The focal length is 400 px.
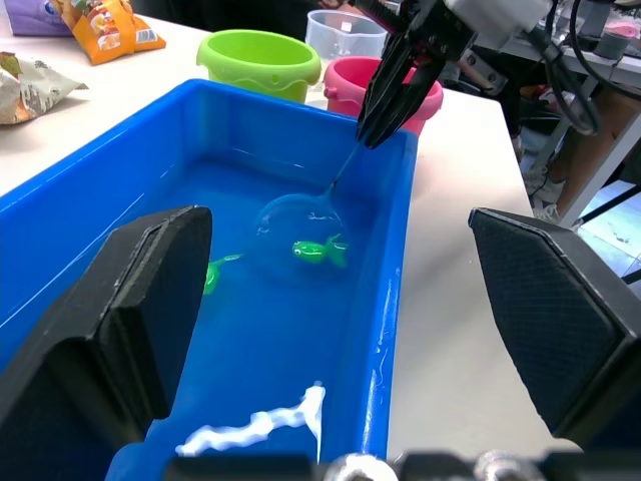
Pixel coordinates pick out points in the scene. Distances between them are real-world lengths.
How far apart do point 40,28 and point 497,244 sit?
2.299 feet

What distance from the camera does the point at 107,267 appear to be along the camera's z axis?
0.203 feet

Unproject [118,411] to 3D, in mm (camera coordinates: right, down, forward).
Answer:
(-32, 27, 62)

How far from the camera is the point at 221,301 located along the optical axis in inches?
9.16

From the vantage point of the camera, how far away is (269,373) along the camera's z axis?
0.20 metres

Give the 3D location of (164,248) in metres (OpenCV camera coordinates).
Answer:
(-0.026, 0.001, 0.066)

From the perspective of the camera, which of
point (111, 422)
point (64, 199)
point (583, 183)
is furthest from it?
point (583, 183)

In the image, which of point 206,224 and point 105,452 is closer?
point 105,452

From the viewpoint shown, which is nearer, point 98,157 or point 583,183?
point 98,157

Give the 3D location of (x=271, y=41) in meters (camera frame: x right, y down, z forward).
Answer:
(-0.051, -0.219, 0.429)

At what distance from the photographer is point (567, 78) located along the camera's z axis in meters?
0.24

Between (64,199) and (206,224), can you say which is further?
(64,199)

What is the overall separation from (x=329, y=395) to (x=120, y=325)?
0.519ft

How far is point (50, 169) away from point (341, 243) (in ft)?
0.59

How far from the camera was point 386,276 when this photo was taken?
0.18 meters

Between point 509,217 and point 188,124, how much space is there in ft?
0.97

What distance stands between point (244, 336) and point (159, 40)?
559mm

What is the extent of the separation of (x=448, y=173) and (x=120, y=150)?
0.33 m

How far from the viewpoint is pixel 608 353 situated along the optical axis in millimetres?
56

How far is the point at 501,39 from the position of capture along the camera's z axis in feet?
0.74

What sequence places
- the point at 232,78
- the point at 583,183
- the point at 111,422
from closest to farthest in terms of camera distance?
the point at 111,422 < the point at 232,78 < the point at 583,183

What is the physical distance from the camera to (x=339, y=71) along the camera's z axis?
1.283ft

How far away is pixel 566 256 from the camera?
0.215ft
